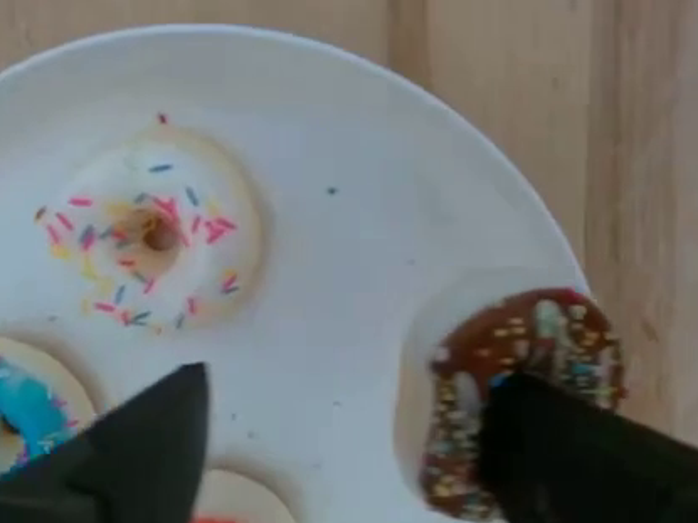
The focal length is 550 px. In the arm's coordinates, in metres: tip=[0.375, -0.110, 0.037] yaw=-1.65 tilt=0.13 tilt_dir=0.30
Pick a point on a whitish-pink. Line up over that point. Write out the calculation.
Whitish-pink: pixel (150, 248)
Spot straight below the gripper: (329, 320)
Error right in the picture ≈ -0.044 m
Error up in the picture ≈ 0.021 m
Picture right, in the arm's axes = (cos(yaw), sin(yaw)) = (cos(-1.65), sin(-1.65)) = (-0.079, -0.997)
Picture up, in the arm's axes = (-sin(yaw), cos(yaw)) = (0.997, -0.079)
Move = error right × picture right + error up × picture up = -0.044 × (-0.079, -0.997) + 0.021 × (0.997, -0.079) = (0.024, 0.042) m
Target = tip + move = (0.375, -0.110) + (0.024, 0.042) = (0.399, -0.068) m
Distance to move = √(0.024² + 0.042²) = 0.048 m
Already lined up (within 0.02 m)? 0.048 ≥ 0.02, so no
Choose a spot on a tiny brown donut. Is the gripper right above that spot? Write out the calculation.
Tiny brown donut: pixel (483, 343)
Spot straight below the gripper: (329, 320)
Error right in the picture ≈ 0.022 m
Error up in the picture ≈ 0.013 m, ignoring height (the point only appears below the landing spot because of the viewpoint)
Picture right, in the arm's axes = (cos(yaw), sin(yaw)) = (cos(-1.65), sin(-1.65)) = (-0.079, -0.997)
Picture up, in the arm's axes = (-sin(yaw), cos(yaw)) = (0.997, -0.079)
Move = error right × picture right + error up × picture up = 0.022 × (-0.079, -0.997) + 0.013 × (0.997, -0.079) = (0.011, -0.023) m
Target = tip + move = (0.375, -0.110) + (0.011, -0.023) = (0.386, -0.133) m
Distance to move = √(0.011² + (-0.023)²) = 0.025 m
Lined up (within 0.02 m)? 0.025 ≥ 0.02, so no
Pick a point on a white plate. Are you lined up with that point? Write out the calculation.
White plate: pixel (332, 172)
Spot straight below the gripper: (329, 320)
Error right in the picture ≈ 0.000 m
Error up in the picture ≈ 0.038 m
Picture right, in the arm's axes = (cos(yaw), sin(yaw)) = (cos(-1.65), sin(-1.65)) = (-0.079, -0.997)
Picture up, in the arm's axes = (-sin(yaw), cos(yaw)) = (0.997, -0.079)
Move = error right × picture right + error up × picture up = 0.000 × (-0.079, -0.997) + 0.038 × (0.997, -0.079) = (0.038, -0.003) m
Target = tip + move = (0.375, -0.110) + (0.038, -0.003) = (0.413, -0.113) m
Distance to move = √(0.038² + (-0.003)²) = 0.038 m
Lined up (within 0.02 m)? 0.038 ≥ 0.02, so no
